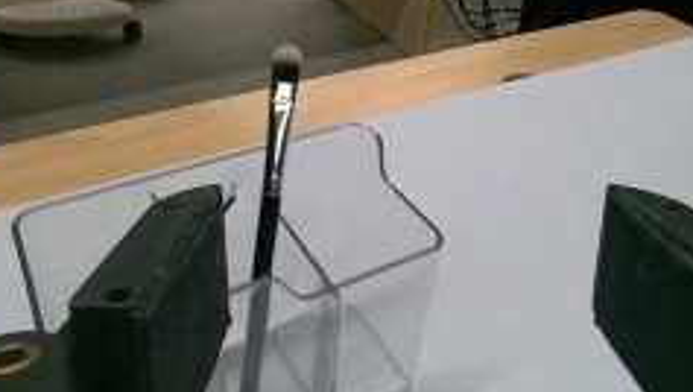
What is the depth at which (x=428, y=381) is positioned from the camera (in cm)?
27.4

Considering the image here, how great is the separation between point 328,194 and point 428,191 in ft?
0.450

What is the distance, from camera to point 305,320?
0.661ft

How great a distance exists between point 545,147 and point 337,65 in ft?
4.653

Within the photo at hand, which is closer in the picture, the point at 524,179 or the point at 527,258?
the point at 527,258

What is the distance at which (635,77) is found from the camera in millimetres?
510

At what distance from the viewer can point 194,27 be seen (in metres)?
1.922

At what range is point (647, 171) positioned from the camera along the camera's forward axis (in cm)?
40.8

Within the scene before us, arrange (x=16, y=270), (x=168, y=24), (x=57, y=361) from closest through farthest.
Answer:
1. (x=57, y=361)
2. (x=16, y=270)
3. (x=168, y=24)

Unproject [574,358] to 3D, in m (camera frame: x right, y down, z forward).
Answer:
(0.104, 0.074, 0.288)

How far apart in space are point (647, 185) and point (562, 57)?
0.711ft

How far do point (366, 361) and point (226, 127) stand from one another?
0.261m

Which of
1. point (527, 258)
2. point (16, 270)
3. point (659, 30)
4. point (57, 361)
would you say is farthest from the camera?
point (659, 30)

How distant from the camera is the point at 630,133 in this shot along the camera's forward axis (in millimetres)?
443

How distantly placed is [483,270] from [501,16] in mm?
1847

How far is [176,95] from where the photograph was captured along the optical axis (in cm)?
161.4

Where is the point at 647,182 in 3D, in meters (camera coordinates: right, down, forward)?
(0.190, -0.008, 0.399)

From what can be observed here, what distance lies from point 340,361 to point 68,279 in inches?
3.79

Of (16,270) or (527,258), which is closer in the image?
(16,270)

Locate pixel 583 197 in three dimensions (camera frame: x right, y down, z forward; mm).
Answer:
(143, 1, 382)

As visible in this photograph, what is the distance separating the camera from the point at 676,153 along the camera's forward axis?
42.7 cm

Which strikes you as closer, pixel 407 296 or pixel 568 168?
pixel 407 296

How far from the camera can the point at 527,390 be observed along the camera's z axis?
273 mm
